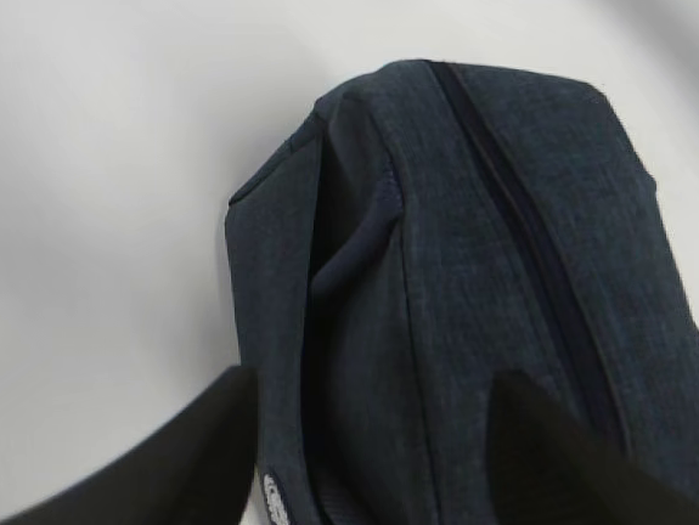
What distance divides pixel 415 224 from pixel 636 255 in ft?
0.220

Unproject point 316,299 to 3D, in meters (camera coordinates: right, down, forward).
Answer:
(-0.012, 0.014, 0.223)

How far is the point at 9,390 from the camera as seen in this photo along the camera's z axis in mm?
329

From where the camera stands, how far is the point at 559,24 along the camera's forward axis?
44.2 centimetres

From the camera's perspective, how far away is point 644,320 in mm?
170

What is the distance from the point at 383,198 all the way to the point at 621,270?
7.2 cm

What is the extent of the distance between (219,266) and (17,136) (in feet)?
0.465

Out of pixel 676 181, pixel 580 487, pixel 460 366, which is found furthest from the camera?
pixel 676 181

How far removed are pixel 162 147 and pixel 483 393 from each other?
283 mm

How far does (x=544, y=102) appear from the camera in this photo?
7.77 inches

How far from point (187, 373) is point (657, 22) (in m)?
0.430

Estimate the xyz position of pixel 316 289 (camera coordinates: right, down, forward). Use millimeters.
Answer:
(-12, 10, 222)

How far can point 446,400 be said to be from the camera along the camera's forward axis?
0.158 m

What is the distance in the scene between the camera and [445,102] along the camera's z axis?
7.61 inches

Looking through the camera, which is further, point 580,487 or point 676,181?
point 676,181

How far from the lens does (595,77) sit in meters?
0.437

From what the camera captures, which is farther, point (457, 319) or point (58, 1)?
point (58, 1)

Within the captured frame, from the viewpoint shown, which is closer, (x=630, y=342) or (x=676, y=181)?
(x=630, y=342)

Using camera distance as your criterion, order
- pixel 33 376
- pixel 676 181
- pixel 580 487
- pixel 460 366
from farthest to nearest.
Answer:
pixel 676 181 → pixel 33 376 → pixel 460 366 → pixel 580 487

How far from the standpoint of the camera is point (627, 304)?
0.556 feet

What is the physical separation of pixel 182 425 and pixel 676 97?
469 mm

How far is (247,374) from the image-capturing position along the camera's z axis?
4.50 inches

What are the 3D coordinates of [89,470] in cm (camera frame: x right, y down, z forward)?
(-13.7, 11.0, 32.7)
